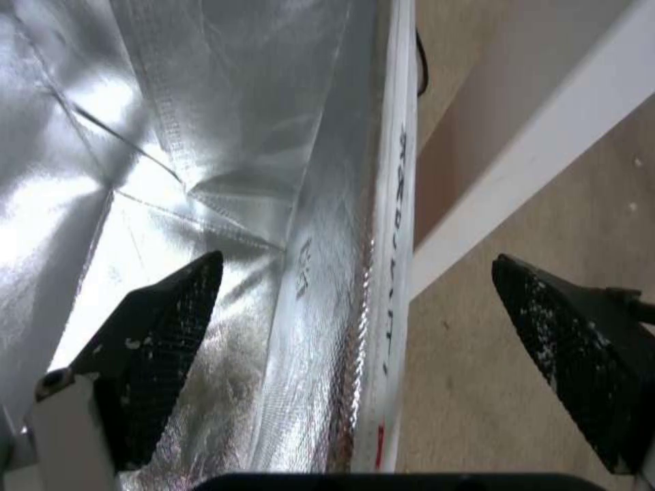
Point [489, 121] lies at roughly 11.7 centimetres from the camera.
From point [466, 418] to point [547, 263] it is 19.2 centimetres.
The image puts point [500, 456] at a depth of 35.0 centimetres.
